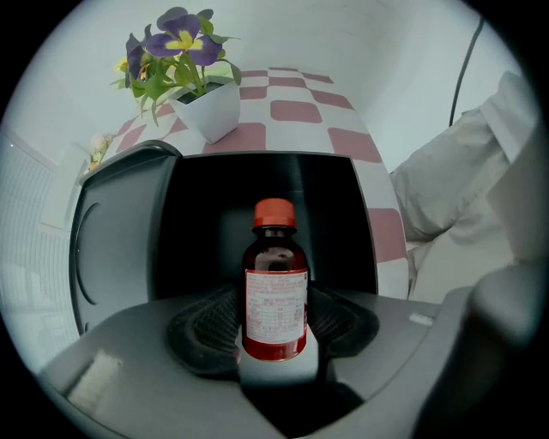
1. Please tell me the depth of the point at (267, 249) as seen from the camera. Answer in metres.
Roughly 0.077 metres
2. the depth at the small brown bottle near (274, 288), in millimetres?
Roughly 68 millimetres
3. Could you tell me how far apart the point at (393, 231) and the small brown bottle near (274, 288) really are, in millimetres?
Roughly 166 millimetres
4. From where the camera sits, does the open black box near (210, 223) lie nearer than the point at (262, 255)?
No
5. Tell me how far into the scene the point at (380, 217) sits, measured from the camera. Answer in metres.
Roughly 0.134 metres
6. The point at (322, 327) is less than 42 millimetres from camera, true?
No
